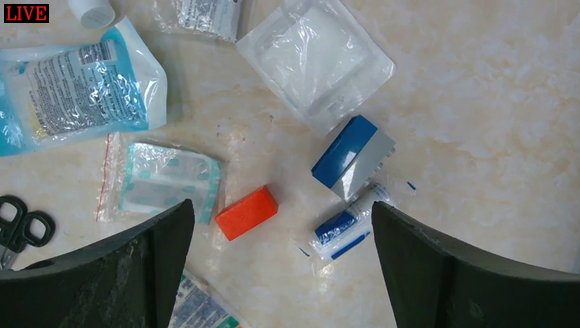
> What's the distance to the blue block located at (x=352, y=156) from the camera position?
0.243 m
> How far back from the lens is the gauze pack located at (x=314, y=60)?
0.250 m
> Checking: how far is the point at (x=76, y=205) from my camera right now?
0.286 m
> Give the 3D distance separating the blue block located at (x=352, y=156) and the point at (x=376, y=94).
0.068 m
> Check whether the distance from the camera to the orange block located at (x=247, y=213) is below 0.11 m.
No
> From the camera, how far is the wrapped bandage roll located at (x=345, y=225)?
0.252 m
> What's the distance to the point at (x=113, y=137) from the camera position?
0.276 m
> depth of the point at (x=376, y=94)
0.269 m
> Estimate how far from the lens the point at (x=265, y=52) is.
0.257 m
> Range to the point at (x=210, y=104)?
0.273 m
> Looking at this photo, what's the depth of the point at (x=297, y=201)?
0.280 m
